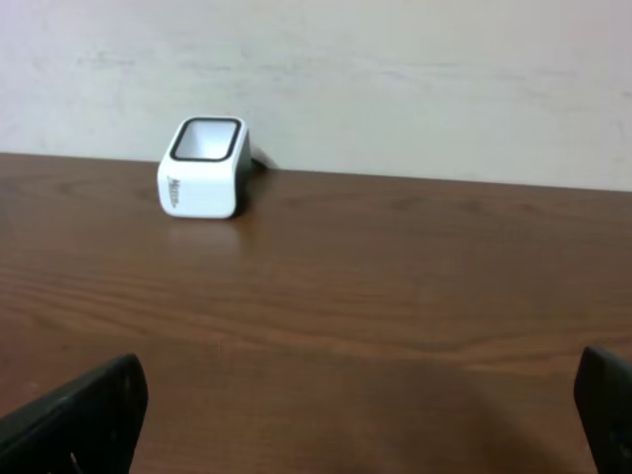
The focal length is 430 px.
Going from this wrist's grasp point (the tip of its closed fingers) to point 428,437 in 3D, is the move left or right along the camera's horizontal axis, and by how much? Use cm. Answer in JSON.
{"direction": "right", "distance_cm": 6.2}

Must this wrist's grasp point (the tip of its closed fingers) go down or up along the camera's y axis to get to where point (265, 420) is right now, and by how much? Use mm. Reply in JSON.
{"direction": "down", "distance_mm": 84}

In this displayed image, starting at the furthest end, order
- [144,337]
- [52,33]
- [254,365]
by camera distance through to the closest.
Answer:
[52,33] > [144,337] > [254,365]

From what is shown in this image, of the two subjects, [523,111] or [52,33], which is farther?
[52,33]

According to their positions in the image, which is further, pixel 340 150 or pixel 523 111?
pixel 340 150

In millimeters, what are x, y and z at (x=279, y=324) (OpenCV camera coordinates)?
(-28, 71, 352)

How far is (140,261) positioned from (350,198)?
0.833ft

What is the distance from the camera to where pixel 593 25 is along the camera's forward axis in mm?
448

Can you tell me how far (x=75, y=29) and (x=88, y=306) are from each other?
398 millimetres

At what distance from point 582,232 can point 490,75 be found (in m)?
0.214

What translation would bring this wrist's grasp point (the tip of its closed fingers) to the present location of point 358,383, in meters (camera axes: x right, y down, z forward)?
(0.022, 0.069, 0.204)

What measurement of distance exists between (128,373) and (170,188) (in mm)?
411

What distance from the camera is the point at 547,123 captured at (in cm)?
50.8

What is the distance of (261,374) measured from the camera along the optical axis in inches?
12.17

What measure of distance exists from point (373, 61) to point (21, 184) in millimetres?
483

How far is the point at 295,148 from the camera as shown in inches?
23.40

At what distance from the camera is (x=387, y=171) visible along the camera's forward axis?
0.584 meters

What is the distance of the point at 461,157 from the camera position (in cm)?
55.3

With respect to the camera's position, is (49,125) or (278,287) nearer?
(278,287)

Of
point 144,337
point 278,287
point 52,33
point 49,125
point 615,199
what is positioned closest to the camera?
point 144,337

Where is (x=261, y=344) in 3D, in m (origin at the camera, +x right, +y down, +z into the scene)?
(-0.041, 0.083, 0.334)

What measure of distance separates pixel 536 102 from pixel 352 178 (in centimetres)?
25.3

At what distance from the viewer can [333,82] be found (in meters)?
0.538

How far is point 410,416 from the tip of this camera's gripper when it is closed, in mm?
205

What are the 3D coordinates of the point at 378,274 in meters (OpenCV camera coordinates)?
(0.061, 0.036, 0.407)

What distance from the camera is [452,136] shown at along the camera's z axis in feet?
1.776

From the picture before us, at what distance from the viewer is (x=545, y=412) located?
0.272 m
